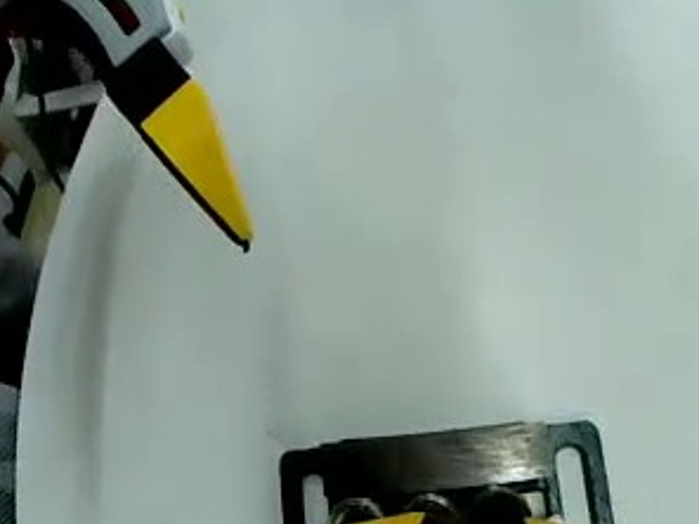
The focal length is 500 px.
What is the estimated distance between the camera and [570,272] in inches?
8.98

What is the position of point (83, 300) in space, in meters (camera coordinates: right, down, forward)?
(-0.167, 0.022, 0.280)

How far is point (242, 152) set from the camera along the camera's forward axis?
0.31m

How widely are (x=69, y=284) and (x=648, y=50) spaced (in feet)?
1.39

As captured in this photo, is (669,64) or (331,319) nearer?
(331,319)

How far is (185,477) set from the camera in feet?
0.72

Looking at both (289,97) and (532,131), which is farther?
(289,97)

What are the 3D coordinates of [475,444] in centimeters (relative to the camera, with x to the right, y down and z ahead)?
(4.2, 6.4, 16.2)

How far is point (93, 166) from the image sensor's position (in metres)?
0.33

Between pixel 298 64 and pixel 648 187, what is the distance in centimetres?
24.4

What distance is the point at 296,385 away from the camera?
0.23 meters

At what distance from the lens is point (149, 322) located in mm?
263

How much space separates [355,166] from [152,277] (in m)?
0.13

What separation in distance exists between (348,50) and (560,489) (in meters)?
0.30

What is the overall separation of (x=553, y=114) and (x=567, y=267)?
0.10 metres

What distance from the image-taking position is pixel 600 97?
27.5 cm

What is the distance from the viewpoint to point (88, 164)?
336 millimetres

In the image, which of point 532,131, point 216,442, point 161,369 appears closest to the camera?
point 216,442

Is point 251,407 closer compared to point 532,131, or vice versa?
point 251,407

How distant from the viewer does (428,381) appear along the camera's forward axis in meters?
0.22

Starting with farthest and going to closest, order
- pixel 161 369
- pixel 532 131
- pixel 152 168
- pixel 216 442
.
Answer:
pixel 152 168, pixel 532 131, pixel 161 369, pixel 216 442

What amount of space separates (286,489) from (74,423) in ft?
0.45

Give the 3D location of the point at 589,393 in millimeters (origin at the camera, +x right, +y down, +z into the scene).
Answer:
(105, 59, 200)
